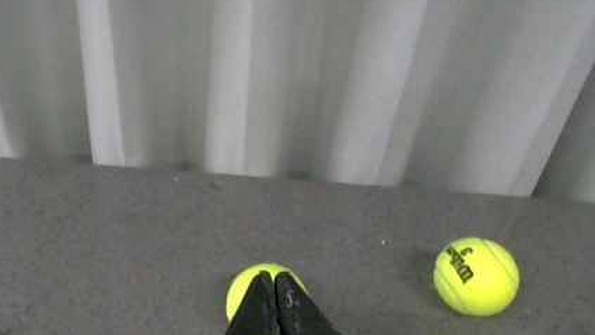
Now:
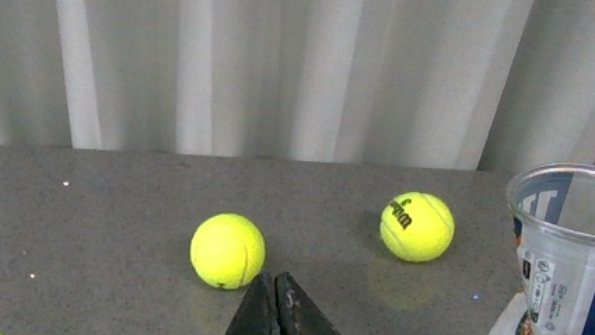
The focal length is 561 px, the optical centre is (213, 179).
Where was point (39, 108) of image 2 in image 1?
[57, 120]
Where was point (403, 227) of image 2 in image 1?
[463, 281]
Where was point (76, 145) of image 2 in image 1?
[97, 160]
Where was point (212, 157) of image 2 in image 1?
[244, 177]
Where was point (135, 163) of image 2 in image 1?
[160, 183]
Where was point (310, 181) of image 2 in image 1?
[351, 208]
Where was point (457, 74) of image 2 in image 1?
[520, 96]
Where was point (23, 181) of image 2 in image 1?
[40, 204]
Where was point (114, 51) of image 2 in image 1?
[140, 63]
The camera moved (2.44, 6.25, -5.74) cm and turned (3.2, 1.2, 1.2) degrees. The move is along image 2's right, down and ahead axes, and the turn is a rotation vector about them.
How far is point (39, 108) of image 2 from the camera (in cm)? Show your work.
Same point in image 1: (57, 120)
Lens distortion: small
With the camera's turn undone = (57, 120) rotated by (-3.2, -1.2, -1.2) degrees = (44, 155)
Parallax in y = 155 - 108 = 47 px
Pixels from centre = 155 - 179 = -24 px
Depth = (focal length · move down - pixels from centre · move ahead) / parallax = (561 · 6.25 - (-24) · (-5.74)) / 47 = (3506.25 - 137.76) / 47 = 3368.49 / 47 = 71.7 cm
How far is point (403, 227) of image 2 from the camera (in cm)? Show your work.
Same point in image 1: (463, 281)
Lens distortion: small
With the camera's turn undone = (463, 281) rotated by (-3.2, -1.2, -1.2) degrees = (454, 307)
Parallax in y = 307 - 227 = 80 px
Pixels from centre = 307 - 179 = 128 px
Depth = (focal length · move down - pixels from centre · move ahead) / parallax = (561 · 6.25 - 128 · (-5.74)) / 80 = (3506.25 - (-734.72)) / 80 = 4240.97 / 80 = 53.0 cm
